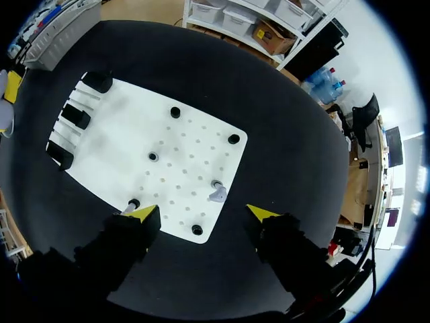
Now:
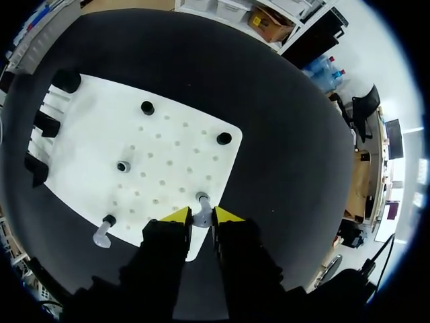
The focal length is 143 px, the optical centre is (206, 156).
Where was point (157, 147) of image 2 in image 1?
[182, 143]
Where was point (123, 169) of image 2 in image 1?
[154, 158]
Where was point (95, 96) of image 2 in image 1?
[127, 98]
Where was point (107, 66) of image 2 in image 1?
[135, 73]
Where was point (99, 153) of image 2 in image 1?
[130, 145]
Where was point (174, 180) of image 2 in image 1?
[194, 169]
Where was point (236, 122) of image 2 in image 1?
[243, 127]
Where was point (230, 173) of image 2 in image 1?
[238, 166]
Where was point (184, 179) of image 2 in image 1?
[202, 169]
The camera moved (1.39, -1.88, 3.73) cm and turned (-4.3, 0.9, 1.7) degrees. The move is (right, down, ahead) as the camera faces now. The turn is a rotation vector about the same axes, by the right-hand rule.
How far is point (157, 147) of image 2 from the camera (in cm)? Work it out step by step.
Match in image 1: (182, 143)
Lens distortion: small
Corrected for the turn = (182, 143) rotated by (4.3, -0.9, -1.7) degrees = (179, 133)
Disparity in x = 179 − 157 = 22 px
Pixels from centre = 179 − 206 = -27 px
Depth = (focal length × move right − pixels from centre × move ahead) / disparity = (143 × 1.39 − (-27) × 3.73) / 22 = (198.77 − (-100.71)) / 22 = 299.48 / 22 = 13.6 cm
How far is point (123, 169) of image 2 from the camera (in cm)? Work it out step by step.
Match in image 1: (154, 158)
Lens distortion: too large to triangulate
Depth by eye ≈ 11.2 cm
